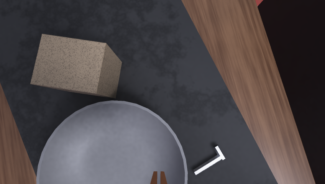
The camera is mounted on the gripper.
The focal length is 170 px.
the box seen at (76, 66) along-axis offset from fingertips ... 6 cm
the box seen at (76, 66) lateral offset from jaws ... left 8 cm
